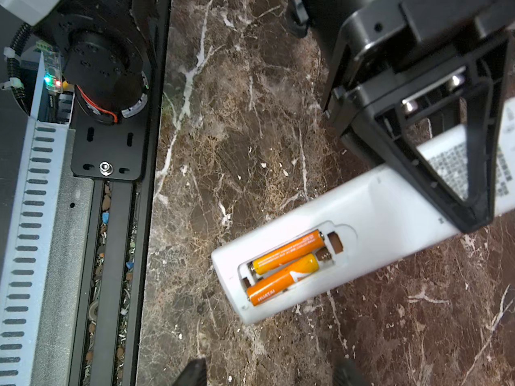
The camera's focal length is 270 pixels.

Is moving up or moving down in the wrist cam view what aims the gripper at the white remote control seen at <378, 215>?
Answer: Up
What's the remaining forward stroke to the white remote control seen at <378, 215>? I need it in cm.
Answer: About 7.0 centimetres
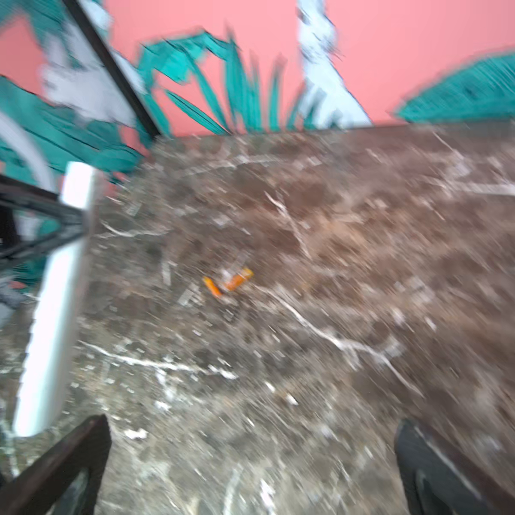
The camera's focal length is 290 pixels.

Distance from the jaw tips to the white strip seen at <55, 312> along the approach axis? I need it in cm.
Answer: About 9.9 centimetres
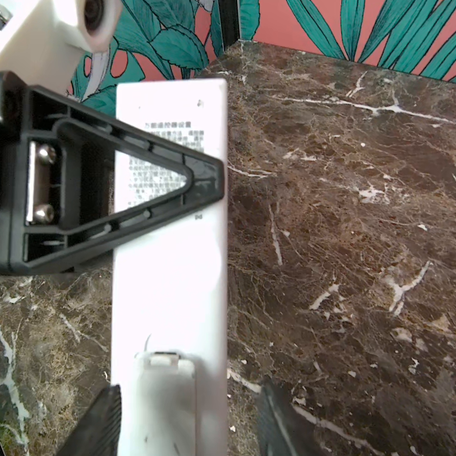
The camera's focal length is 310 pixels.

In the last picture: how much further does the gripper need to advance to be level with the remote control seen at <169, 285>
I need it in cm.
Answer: About 4.0 centimetres
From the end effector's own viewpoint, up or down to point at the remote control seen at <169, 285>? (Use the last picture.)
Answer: Up
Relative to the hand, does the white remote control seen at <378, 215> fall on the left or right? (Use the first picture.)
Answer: Right
